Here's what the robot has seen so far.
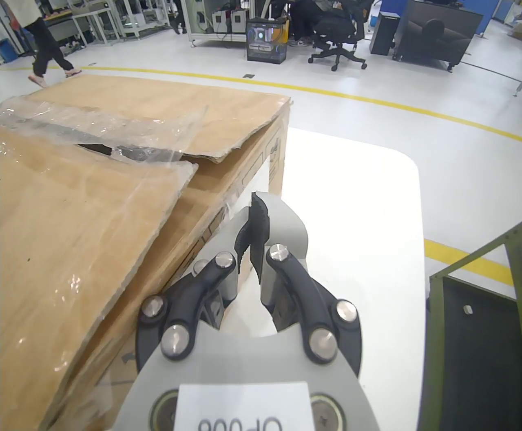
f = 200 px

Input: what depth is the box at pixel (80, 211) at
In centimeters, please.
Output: It's about 9.2 cm away.
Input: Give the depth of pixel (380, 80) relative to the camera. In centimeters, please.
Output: 195.5 cm, roughly.
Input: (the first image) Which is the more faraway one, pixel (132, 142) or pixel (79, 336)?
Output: I'd go with pixel (132, 142).
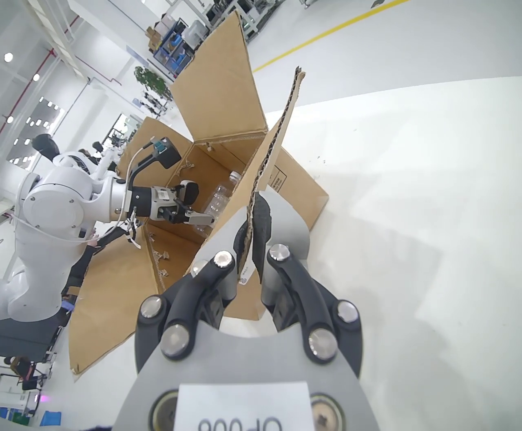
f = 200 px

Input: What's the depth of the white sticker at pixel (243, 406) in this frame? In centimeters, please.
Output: I'd say 4.4 cm.
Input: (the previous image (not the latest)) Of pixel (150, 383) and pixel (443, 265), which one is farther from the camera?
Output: Probably pixel (443, 265).
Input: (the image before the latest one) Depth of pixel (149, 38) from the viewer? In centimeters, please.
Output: Estimated at 362.1 cm.
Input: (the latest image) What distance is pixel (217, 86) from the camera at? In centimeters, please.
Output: 24.7 cm.
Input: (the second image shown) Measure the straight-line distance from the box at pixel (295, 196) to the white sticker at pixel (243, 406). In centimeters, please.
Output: 23.2 cm or so.
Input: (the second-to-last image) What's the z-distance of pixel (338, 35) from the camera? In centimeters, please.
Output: It's 202.6 cm away.
